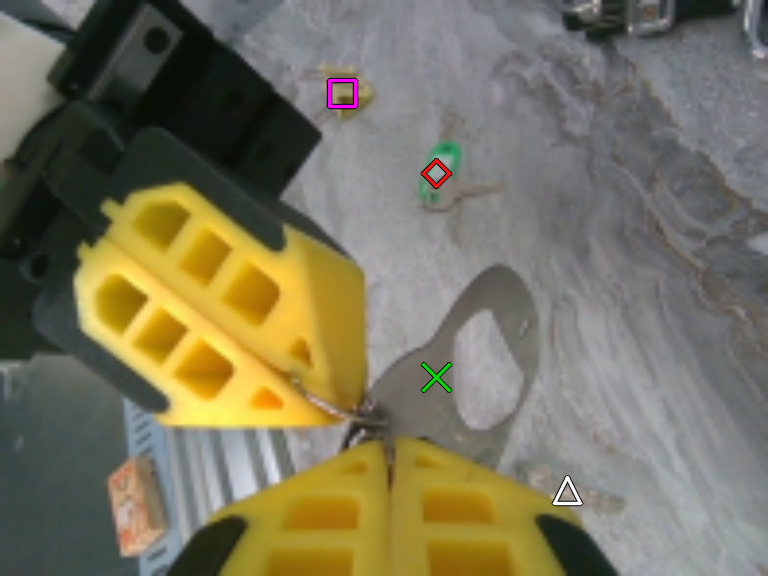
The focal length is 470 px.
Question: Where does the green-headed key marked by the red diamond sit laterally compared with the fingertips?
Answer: right: 36mm

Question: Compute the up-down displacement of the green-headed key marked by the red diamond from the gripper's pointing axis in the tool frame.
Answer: up: 3mm

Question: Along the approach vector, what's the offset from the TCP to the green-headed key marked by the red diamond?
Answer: approximately 270mm

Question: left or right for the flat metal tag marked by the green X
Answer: right

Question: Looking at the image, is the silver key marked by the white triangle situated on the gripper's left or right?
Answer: right

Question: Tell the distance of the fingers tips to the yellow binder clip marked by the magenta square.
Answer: approximately 371mm

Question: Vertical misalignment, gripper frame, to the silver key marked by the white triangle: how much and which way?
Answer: down: 114mm

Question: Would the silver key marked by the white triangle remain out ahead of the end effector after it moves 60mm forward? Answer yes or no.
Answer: yes

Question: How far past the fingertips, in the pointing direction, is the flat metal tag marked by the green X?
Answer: approximately 160mm

